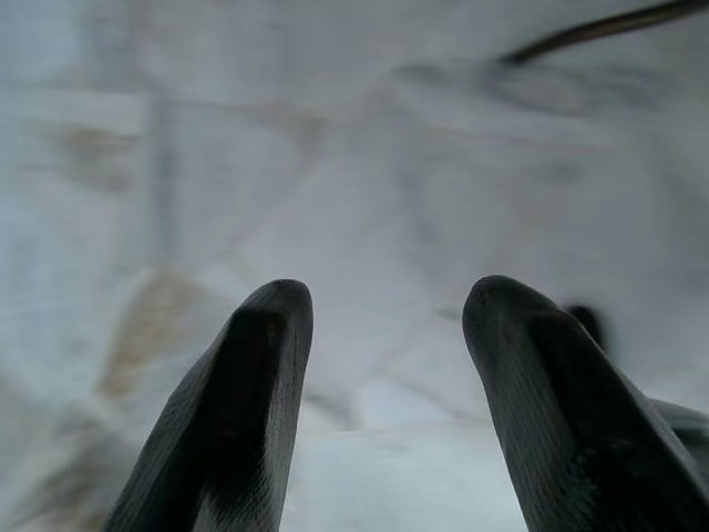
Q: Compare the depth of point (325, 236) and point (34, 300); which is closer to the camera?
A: Point (325, 236)
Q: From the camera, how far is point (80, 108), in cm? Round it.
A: 92 cm
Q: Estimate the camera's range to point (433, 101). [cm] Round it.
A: 81 cm
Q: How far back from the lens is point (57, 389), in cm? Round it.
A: 91 cm
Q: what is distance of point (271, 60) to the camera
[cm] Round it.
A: 83 cm
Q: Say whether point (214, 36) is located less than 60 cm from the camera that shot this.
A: No
